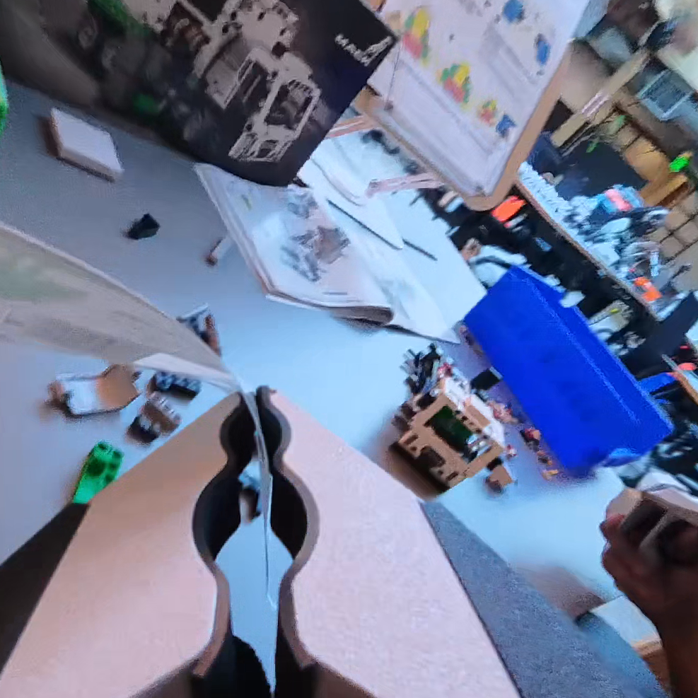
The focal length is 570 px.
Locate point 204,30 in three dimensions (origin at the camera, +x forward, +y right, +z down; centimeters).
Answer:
(50.9, -12.5, -25.0)

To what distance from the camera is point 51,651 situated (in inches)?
2.38

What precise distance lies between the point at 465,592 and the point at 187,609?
0.128 ft

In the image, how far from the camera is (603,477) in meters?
0.891

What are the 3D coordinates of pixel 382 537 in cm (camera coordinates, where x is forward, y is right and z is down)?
(8.8, 0.5, 3.1)

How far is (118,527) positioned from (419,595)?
0.047m

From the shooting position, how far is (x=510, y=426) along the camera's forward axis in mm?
745

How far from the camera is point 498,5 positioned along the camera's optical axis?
0.814 meters

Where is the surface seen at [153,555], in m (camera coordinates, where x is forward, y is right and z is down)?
(0.078, -0.030, 0.031)

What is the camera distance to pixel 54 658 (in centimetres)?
6.0

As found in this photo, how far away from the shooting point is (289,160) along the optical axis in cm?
66.4

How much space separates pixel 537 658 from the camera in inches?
2.73

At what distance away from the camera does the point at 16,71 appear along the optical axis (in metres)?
0.446

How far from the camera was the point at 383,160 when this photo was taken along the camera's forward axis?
10.210 feet
